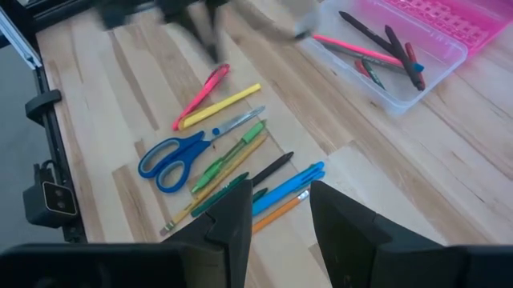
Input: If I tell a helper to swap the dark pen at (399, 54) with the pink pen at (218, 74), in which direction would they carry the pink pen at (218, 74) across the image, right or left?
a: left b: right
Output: b
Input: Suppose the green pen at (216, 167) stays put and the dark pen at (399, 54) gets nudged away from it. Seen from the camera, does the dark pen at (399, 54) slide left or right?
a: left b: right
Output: b
